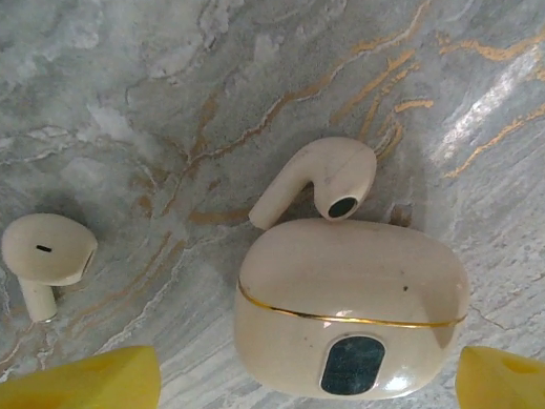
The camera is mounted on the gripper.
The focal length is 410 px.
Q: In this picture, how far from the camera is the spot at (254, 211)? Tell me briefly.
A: From where the picture was taken, the spot at (254, 211) is about 9.7 cm away.
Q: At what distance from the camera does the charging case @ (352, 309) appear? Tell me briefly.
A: Looking through the camera, the charging case @ (352, 309) is about 8.3 cm away.
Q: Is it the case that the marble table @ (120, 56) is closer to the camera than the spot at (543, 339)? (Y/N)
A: Y.
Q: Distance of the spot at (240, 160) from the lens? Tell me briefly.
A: From where the picture was taken, the spot at (240, 160) is about 9.4 cm away.
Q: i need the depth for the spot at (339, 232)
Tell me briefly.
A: The z-distance from the camera to the spot at (339, 232) is 8.5 cm.
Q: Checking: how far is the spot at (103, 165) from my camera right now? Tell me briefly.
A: The distance from the camera to the spot at (103, 165) is 9.4 cm.
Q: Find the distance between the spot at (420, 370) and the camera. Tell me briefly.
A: The estimated depth of the spot at (420, 370) from the camera is 9.2 cm.
